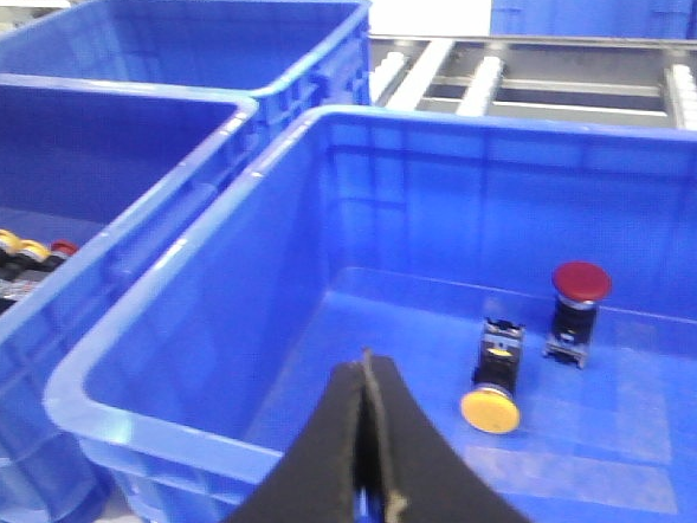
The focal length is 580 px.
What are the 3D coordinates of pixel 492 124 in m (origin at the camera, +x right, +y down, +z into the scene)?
(0.106, -0.100, 0.424)

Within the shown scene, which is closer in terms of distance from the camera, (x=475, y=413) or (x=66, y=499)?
(x=66, y=499)

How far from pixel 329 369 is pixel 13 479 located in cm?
22.2

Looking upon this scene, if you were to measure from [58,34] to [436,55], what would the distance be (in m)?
0.583

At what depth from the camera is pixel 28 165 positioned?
2.048 ft

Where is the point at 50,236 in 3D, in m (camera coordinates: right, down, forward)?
(-0.321, -0.028, 0.634)

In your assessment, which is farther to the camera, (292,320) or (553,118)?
(553,118)

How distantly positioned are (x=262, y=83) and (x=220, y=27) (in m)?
0.090

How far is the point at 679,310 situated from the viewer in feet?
1.528

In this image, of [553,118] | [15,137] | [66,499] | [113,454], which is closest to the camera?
[113,454]

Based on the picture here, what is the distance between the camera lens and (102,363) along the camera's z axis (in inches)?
10.39

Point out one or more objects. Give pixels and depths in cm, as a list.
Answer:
- roller conveyor (547, 81): 104.1 cm
- box (180, 430): 22.8 cm
- yellow button (491, 411): 39.7 cm
- upright red button (581, 284): 40.7 cm

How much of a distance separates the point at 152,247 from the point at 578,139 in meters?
0.298

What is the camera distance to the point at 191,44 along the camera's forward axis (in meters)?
0.831

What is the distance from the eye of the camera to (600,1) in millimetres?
1275

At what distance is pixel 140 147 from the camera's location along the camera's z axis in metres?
0.554

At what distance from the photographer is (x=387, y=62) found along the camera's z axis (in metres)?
1.050

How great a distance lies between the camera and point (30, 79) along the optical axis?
1.852 ft
